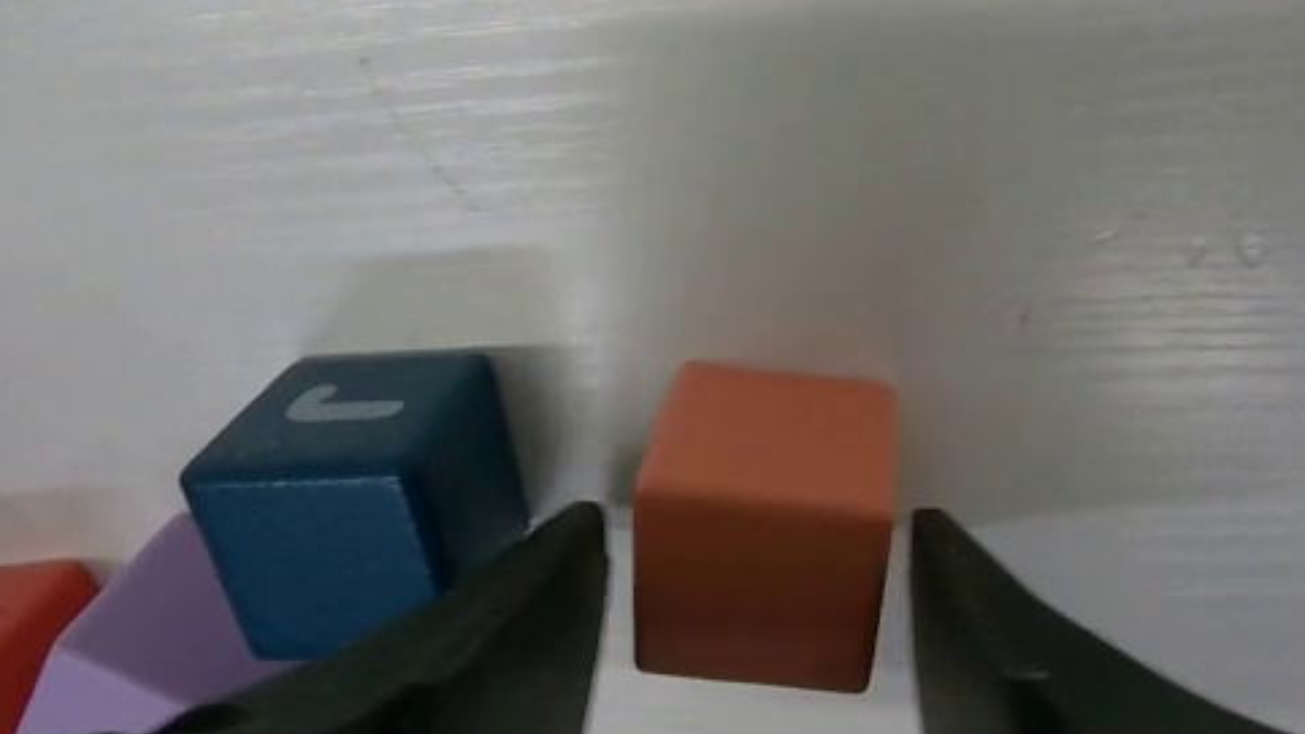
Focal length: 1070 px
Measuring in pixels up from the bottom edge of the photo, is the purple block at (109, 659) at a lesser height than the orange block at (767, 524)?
Yes
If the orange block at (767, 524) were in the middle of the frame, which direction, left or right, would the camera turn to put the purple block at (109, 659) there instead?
Left
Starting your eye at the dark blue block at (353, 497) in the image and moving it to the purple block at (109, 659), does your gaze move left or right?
Left
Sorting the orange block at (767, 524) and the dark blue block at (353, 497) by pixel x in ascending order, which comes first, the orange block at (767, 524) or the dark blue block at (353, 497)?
The dark blue block
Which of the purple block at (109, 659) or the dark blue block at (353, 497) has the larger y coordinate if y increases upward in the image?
The dark blue block
